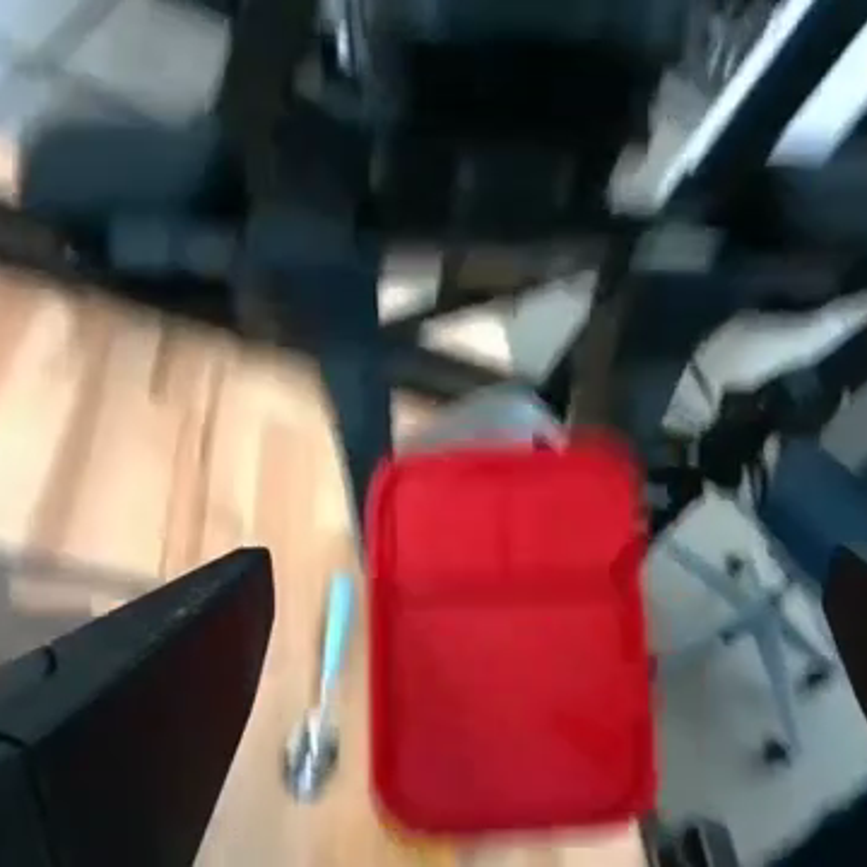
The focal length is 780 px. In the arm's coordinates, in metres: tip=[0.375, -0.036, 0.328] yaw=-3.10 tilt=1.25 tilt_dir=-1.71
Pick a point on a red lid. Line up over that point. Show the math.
Red lid: pixel (504, 632)
Where the gripper would land: (460, 676)
Gap right in the image ≈ 0.005 m
Gap up in the image ≈ 0.007 m
Image right, in the arm's axes = (cos(yaw), sin(yaw)) = (cos(-3.10), sin(-3.10)) = (-0.999, -0.042)
Image up, in the arm's axes = (-sin(yaw), cos(yaw)) = (0.042, -0.999)
Move = gap right * image right + gap up * image up = 0.005 * (-0.999, -0.042) + 0.007 * (0.042, -0.999) = (-0.005, -0.007) m
Target = tip + move = (0.375, -0.036) + (-0.005, -0.007) = (0.370, -0.043) m
Length of the move = sqrt((-0.005)^2 + (-0.007)^2) = 0.009 m
Lined up to begin with (within 0.02 m)? 0.009 < 0.02, so yes
